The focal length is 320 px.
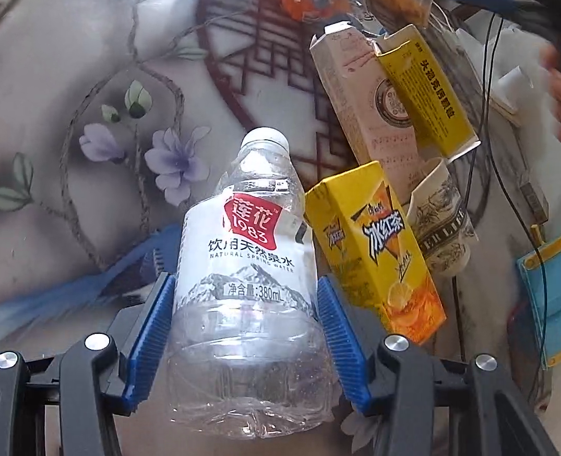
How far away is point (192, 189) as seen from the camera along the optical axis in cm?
19.8

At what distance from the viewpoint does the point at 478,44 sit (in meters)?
0.55

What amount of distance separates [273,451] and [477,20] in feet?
3.17

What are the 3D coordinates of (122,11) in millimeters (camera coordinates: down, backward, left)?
(-189, -208, 135)

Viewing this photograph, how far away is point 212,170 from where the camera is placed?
20.7cm

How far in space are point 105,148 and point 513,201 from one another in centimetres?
54.1

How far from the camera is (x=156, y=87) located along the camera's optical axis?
0.20 m

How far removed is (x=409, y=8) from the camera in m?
0.40

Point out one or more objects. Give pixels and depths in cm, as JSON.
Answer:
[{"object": "yellow printed cardboard drink carton", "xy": [377, 252], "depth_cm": 19.9}, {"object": "glossy floral tabletop", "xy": [49, 100], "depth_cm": 16.6}, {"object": "bottle", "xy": [248, 288], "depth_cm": 10.4}]

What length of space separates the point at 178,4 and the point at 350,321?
0.978ft

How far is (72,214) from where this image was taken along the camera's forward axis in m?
0.16

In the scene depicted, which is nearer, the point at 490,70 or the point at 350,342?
the point at 350,342

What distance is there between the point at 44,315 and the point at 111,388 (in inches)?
4.72

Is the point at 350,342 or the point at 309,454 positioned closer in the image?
the point at 350,342

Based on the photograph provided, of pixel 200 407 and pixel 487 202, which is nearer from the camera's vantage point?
pixel 200 407

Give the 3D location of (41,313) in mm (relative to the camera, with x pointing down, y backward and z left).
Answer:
(52, -138, 131)

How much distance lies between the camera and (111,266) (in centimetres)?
16.4

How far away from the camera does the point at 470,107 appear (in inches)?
16.94
